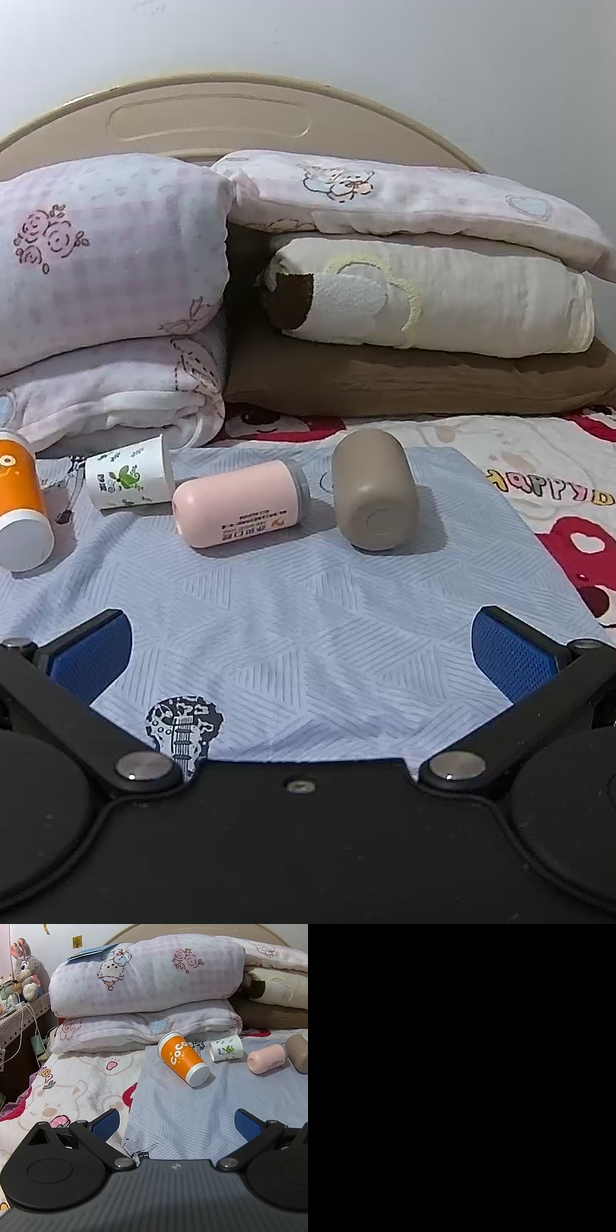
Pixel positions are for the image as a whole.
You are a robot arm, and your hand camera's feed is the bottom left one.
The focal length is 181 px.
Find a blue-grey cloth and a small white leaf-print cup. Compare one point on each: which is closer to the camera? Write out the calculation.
Blue-grey cloth: at (233, 1103), depth ≈ 36.7 cm
Small white leaf-print cup: at (226, 1051), depth ≈ 45.1 cm
Comparison: 36.7 < 45.1
Answer: blue-grey cloth
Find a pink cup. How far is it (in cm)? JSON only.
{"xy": [266, 1061], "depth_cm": 40.2}
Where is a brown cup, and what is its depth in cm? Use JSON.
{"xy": [300, 1057], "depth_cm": 39.4}
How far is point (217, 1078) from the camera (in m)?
0.42
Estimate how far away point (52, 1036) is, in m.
0.94
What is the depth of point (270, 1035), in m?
0.61
